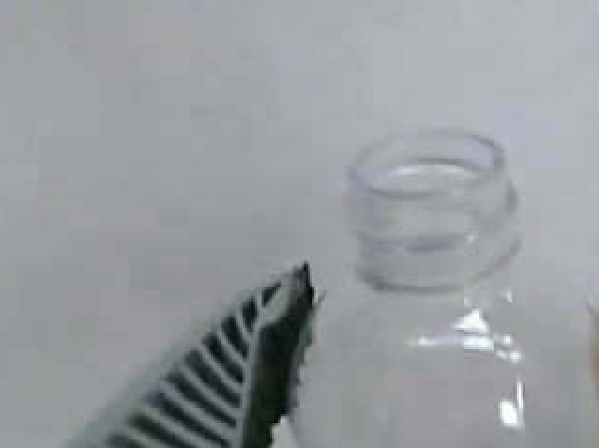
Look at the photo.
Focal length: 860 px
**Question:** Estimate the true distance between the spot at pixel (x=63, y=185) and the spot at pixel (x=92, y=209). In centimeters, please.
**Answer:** 1.0 cm

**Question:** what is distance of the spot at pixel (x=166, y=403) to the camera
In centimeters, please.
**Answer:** 10.3 cm

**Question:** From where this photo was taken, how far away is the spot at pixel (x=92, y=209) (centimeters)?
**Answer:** 24.3 cm

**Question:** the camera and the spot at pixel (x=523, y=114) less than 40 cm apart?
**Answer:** Yes

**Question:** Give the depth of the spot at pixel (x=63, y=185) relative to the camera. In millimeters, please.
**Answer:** 243 mm

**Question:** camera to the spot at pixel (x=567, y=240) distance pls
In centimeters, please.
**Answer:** 21.7 cm

